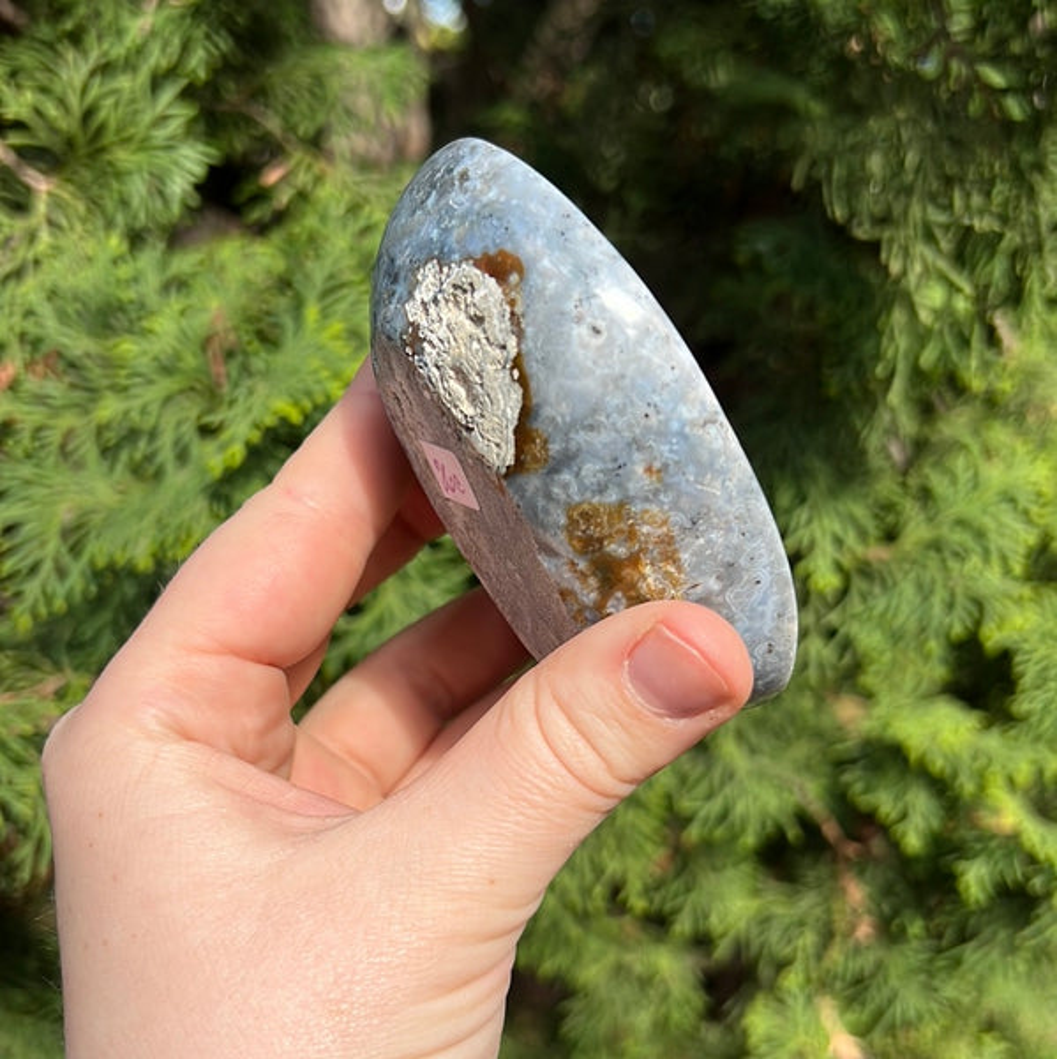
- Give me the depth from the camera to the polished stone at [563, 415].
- 23.2 cm
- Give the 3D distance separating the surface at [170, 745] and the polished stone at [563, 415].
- 8.5 cm
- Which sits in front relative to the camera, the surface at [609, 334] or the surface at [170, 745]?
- the surface at [609, 334]
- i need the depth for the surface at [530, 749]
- 23.8 cm
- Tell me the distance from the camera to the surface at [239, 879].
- 24.3 cm
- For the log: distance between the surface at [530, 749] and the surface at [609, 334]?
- 6.0 cm
